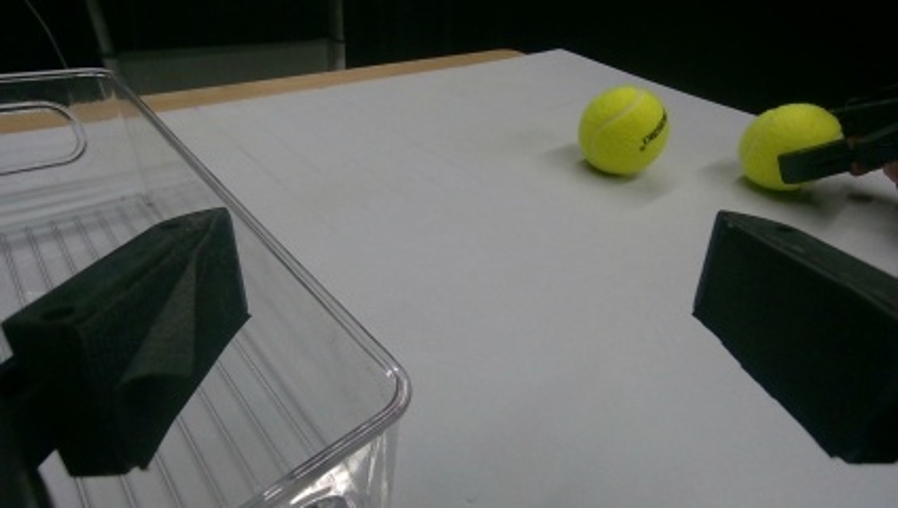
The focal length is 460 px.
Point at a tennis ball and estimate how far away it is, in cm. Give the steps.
Pixel: (625, 125)
Edge pixels: (579, 130), (668, 130)
Size in pixels = 668 - 579 = 89 px
Physical size ≈ 6.4 cm
Depth = focal length * physical size / size in pixels = 460 * 6.4 / 89 = 33.1 cm
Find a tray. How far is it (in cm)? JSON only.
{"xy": [282, 437], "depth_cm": 16.5}
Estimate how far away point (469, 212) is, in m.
0.302
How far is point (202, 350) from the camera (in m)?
0.072
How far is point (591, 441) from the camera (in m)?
0.178
